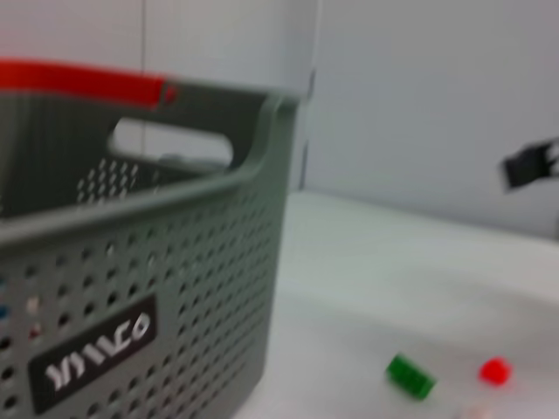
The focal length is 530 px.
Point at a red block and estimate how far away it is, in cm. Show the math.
Pixel: (495, 371)
Opposite edges: (495, 358), (495, 385)
Apparent size = 385 − 358 = 27 px
Real size ≈ 1.9 cm
Distance from the camera = focal length × real size ÷ apparent size = 530 × 1.9 ÷ 27 = 37.3 cm
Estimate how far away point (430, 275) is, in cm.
58.3
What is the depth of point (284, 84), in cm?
80.3
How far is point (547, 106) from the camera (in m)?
0.750
